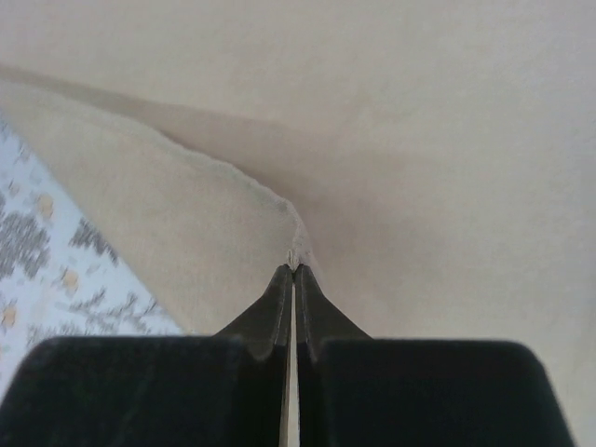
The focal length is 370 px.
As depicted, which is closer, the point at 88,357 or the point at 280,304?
the point at 88,357

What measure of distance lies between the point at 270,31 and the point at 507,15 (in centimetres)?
15.2

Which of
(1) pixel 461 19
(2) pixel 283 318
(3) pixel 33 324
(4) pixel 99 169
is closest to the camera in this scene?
(2) pixel 283 318

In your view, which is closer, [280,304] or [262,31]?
[280,304]

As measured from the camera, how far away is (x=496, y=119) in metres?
0.240

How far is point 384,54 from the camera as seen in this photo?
23.9cm

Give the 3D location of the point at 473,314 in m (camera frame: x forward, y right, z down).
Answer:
(0.262, 0.126, 0.062)

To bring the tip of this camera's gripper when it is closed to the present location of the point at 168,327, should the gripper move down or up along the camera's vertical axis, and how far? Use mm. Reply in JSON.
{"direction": "down", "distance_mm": 58}

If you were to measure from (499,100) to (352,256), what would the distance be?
14.2 centimetres

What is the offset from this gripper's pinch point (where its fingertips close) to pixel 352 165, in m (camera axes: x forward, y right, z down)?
(0.102, 0.039, -0.062)

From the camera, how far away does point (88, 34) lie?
0.822 ft

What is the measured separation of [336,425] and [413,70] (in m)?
0.251

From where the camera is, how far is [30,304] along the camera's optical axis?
0.285 metres

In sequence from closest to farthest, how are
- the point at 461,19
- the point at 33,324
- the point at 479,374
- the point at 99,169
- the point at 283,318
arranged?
the point at 479,374 → the point at 283,318 → the point at 461,19 → the point at 99,169 → the point at 33,324

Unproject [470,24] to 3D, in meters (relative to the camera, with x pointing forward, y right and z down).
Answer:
(0.233, 0.111, -0.130)

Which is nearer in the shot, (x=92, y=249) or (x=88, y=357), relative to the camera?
(x=88, y=357)

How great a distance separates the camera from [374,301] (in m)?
0.265

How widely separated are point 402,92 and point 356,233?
0.099 m

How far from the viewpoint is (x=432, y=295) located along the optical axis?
0.262 metres

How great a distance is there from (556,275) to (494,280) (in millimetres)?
42

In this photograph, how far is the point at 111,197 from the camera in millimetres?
263

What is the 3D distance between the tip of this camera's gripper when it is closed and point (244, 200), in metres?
0.116

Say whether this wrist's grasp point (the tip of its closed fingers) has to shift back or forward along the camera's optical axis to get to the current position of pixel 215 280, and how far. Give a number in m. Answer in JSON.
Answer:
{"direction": "forward", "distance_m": 0.109}

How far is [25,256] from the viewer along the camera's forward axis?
27.9 cm

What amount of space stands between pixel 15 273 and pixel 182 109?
0.185 meters

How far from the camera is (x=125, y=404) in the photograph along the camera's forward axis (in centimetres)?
3.1

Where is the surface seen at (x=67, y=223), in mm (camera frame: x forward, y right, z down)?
(273, -174, -3)
